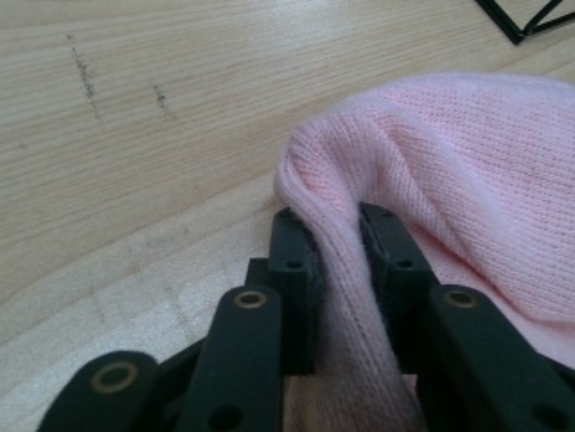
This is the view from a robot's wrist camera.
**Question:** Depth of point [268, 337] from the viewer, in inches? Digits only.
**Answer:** 2.4

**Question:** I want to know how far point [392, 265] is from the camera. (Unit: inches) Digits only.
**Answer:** 3.1

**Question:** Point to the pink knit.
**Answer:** [344, 224]

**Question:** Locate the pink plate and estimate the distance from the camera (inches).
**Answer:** not in this picture

